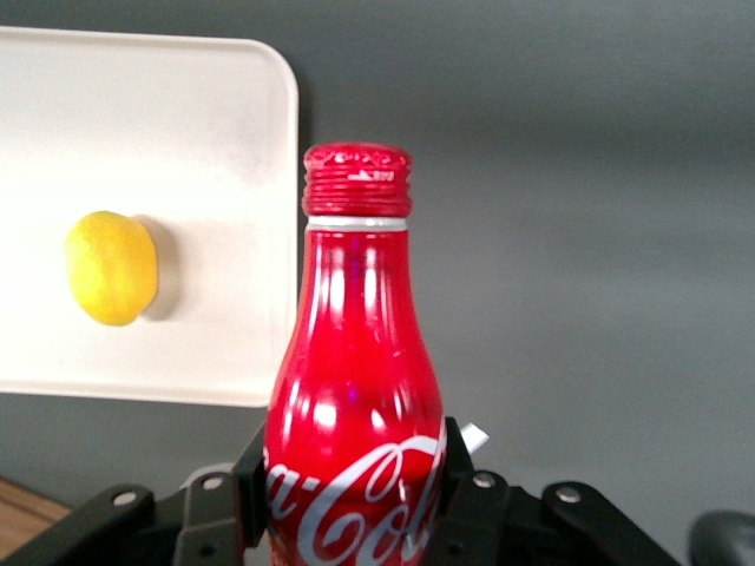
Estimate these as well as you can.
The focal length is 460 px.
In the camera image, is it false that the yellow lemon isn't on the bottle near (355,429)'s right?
No
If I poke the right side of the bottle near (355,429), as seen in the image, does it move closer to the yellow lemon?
Yes
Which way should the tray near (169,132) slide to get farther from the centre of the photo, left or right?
Left
